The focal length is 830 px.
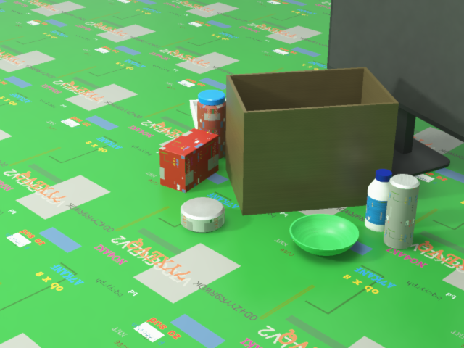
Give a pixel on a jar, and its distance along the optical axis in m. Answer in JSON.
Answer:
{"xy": [213, 116], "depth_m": 1.794}

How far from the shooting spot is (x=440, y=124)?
171.3cm

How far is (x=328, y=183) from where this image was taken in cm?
163.5

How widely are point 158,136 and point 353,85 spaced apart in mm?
485

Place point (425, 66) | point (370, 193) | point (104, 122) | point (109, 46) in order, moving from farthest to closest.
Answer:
point (109, 46) > point (104, 122) > point (425, 66) > point (370, 193)

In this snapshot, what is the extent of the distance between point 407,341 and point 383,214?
329 millimetres

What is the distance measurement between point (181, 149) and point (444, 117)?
0.542 meters

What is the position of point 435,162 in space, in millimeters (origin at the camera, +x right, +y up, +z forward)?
(448, 26, 1829)

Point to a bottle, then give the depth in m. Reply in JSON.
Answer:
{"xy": [378, 201], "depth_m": 1.556}

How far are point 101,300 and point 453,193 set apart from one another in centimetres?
77.7

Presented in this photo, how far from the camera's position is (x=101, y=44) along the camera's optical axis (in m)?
2.553

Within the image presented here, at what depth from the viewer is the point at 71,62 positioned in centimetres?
240.7

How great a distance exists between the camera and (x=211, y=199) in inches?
63.87

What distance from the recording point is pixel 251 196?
162.0cm

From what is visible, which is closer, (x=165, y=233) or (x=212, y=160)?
(x=165, y=233)

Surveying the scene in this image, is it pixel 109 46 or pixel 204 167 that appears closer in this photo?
pixel 204 167

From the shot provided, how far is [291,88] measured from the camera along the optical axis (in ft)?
5.713

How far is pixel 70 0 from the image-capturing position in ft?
9.798

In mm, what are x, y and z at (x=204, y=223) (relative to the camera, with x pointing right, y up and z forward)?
(-51, -94, 1562)
